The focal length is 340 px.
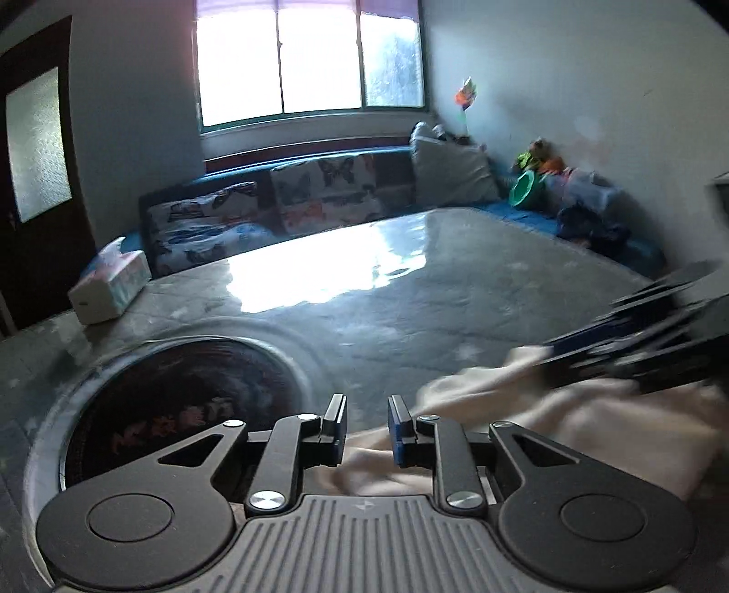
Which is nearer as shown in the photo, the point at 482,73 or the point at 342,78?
the point at 482,73

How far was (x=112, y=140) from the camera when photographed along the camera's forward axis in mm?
1269

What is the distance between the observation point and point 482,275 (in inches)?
15.75

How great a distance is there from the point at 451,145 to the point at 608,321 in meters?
2.195

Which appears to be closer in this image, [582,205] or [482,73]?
[582,205]

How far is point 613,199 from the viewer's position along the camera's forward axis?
148.2 centimetres

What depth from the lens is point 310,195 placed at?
5.705 feet

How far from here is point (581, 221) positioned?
134.6 centimetres

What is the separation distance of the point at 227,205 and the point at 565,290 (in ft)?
5.390

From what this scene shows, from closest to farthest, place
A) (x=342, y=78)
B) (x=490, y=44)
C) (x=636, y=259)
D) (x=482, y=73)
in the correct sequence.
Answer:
1. (x=636, y=259)
2. (x=490, y=44)
3. (x=482, y=73)
4. (x=342, y=78)

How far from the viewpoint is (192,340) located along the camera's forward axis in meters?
0.317

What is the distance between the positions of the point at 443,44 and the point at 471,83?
747 millimetres

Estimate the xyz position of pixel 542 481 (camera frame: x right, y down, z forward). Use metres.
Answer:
(0.038, 0.035, 0.061)

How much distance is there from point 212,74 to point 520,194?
238.6cm

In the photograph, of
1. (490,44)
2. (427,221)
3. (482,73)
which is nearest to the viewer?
(427,221)

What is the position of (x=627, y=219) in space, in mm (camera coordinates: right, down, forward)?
(1534, -594, 1500)

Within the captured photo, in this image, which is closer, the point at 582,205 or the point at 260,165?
the point at 582,205

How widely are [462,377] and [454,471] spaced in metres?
0.142

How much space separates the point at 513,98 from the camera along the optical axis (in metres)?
1.898

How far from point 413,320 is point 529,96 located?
2383 mm

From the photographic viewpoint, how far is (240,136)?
82.83 inches

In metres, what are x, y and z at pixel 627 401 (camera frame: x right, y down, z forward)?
(0.182, 0.056, 0.181)

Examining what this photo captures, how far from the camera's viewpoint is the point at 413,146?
1.991 m
